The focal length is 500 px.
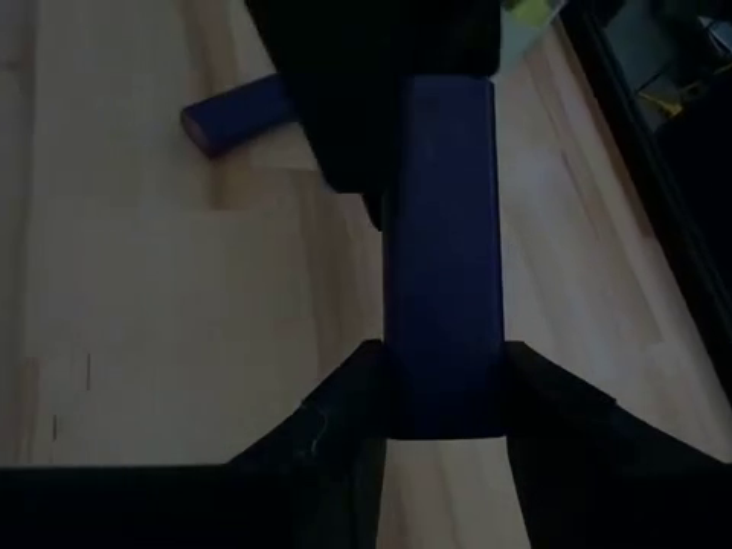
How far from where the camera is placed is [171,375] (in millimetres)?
204

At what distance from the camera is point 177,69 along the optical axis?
0.872 ft

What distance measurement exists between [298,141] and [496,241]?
19.8 cm

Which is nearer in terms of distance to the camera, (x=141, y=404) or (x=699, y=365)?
(x=141, y=404)

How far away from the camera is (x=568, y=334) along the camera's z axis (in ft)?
0.941

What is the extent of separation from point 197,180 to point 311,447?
0.682 feet

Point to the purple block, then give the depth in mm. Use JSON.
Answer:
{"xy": [439, 383], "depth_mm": 95}

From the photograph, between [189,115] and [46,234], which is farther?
[189,115]

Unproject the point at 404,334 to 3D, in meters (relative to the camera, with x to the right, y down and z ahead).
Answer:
(0.008, 0.012, 0.096)

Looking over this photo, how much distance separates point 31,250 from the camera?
20.5 cm

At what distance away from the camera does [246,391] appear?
0.211m

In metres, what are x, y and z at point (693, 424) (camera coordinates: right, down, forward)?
(0.205, 0.094, 0.294)

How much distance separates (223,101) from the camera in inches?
9.81

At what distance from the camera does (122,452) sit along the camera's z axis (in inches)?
7.37

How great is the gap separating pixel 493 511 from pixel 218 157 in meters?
0.218

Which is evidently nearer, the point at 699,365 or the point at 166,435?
the point at 166,435

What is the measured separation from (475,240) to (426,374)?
0.093 ft

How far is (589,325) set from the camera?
296 mm
